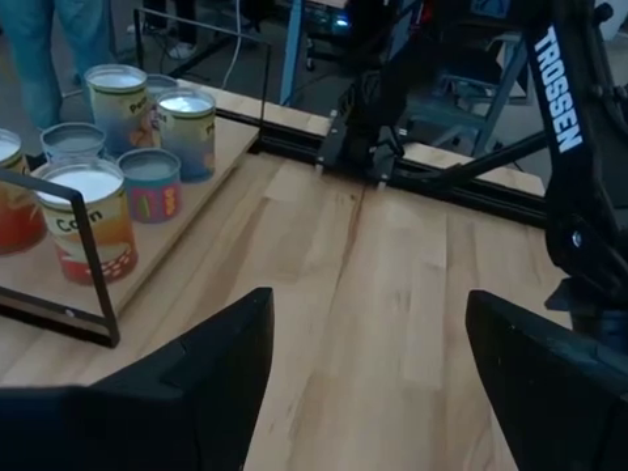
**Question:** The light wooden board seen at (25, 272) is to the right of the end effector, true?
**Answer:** no

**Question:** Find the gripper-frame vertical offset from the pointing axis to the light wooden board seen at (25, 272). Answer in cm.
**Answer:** down by 10.9 cm

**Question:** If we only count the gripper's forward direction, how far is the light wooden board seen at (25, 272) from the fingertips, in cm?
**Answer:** approx. 26.3 cm

